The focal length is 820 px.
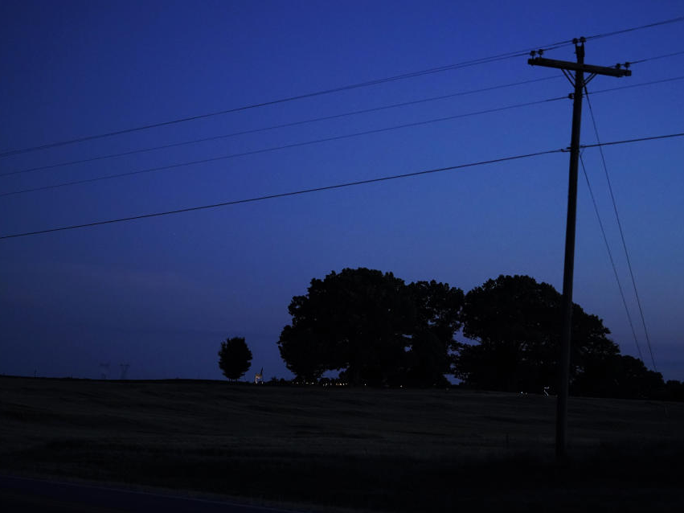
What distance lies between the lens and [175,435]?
126 ft

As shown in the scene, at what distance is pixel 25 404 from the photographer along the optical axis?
5076 cm

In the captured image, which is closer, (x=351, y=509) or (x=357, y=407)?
(x=351, y=509)

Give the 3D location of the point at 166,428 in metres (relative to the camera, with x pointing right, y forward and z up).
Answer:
(-9.33, 43.47, -9.18)

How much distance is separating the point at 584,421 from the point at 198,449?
36779 millimetres

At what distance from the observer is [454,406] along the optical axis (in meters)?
67.6

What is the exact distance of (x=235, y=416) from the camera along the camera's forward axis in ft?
177

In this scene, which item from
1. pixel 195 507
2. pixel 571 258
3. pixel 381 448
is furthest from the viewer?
pixel 381 448

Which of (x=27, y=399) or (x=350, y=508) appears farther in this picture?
(x=27, y=399)

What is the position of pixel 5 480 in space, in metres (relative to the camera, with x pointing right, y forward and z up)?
(-7.55, 18.30, -5.02)

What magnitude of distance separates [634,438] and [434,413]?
38147mm

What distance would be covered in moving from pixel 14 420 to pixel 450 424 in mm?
27220

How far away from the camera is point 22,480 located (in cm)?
1866

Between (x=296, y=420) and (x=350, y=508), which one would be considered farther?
(x=296, y=420)

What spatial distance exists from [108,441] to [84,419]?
15791 mm

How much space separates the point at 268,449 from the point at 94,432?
557 inches

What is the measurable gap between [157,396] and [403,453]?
41809mm

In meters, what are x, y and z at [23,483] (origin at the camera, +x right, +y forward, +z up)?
(-6.96, 17.86, -4.97)

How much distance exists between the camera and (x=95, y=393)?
61946 millimetres

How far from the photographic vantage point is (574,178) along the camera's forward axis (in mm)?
22106

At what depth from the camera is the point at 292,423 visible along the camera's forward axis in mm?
50345

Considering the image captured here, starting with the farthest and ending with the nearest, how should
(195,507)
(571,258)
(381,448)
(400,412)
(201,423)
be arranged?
(400,412) > (201,423) > (381,448) > (571,258) > (195,507)

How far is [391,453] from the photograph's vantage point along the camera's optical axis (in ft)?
90.0
